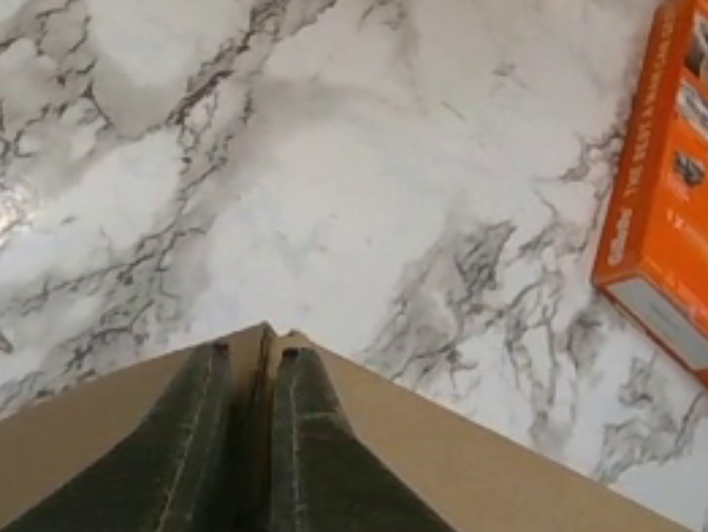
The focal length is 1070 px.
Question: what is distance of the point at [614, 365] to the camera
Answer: 16.5 in.

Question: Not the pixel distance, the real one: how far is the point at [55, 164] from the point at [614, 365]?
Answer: 9.3 in.

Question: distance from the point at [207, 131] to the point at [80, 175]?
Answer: 1.9 in.

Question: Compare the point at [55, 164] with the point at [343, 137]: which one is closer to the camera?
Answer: The point at [55, 164].

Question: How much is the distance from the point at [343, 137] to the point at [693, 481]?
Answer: 8.0 in.

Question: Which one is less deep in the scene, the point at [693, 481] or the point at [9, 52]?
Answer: The point at [9, 52].

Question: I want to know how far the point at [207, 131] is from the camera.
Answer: 12.8 in.

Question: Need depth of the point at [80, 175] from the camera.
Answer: 11.5 in.

